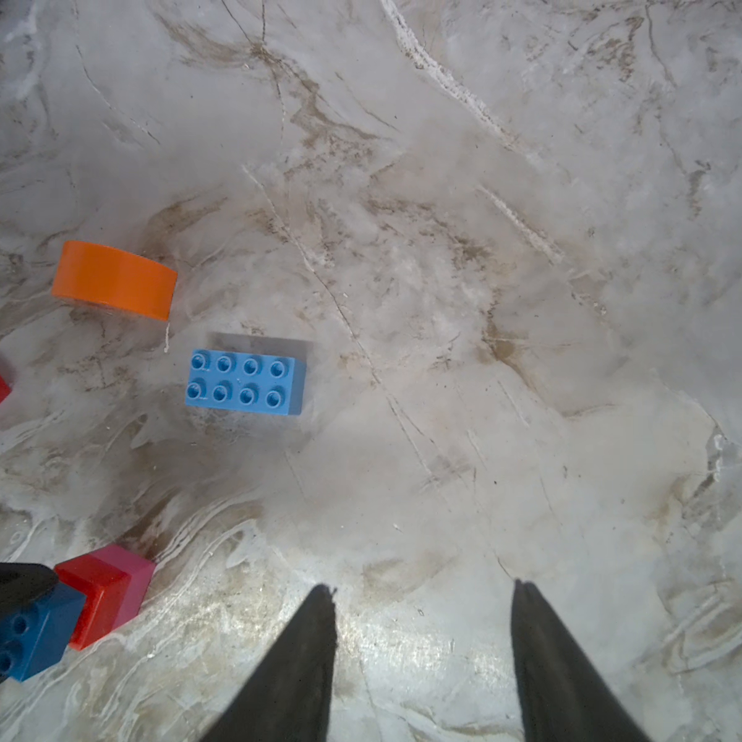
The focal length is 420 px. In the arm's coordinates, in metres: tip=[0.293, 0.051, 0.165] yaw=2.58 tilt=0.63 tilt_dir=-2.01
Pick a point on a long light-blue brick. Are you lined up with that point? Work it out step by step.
Long light-blue brick: pixel (245, 384)
Spot straight below the gripper: (451, 503)
Offset right in the image ≈ -0.119 m
Offset up in the image ≈ 0.063 m
Image right, in the arm's axes = (cos(yaw), sin(yaw)) = (cos(2.58), sin(2.58)) = (-0.846, 0.533)
Image up, in the arm's axes = (-sin(yaw), cos(yaw)) = (-0.533, -0.846)
Move = offset right × image right + offset up × image up = -0.119 × (-0.846, 0.533) + 0.063 × (-0.533, -0.846) = (0.067, -0.117) m
Target = tip + move = (0.293, 0.051) + (0.067, -0.117) = (0.360, -0.066) m
Length of the move = √(0.067² + (-0.117)²) = 0.135 m
Lined up (within 0.02 m)? 0.135 ≥ 0.02, so no
